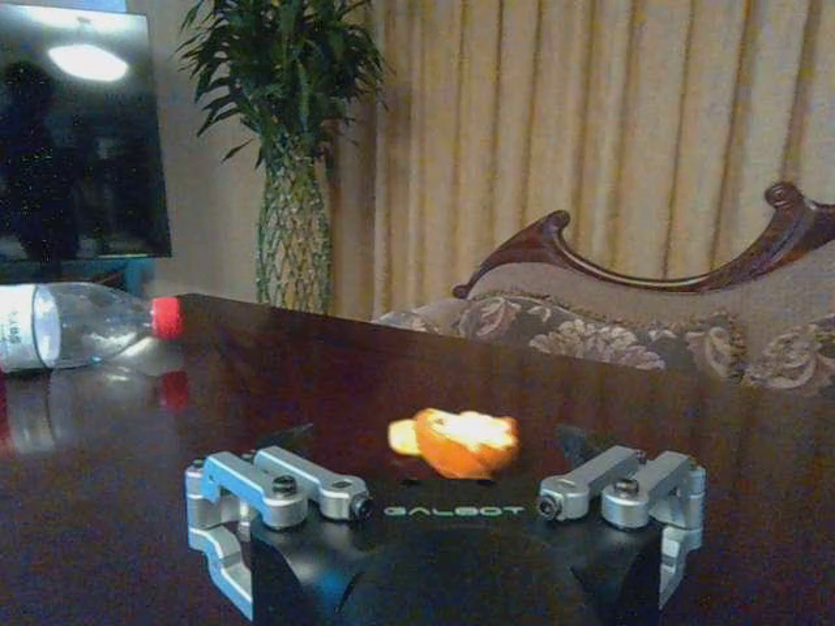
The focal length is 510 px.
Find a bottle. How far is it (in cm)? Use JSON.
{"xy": [56, 325], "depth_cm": 35.1}
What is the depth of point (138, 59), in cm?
198.1
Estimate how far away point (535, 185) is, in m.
2.091
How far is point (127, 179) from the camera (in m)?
2.036
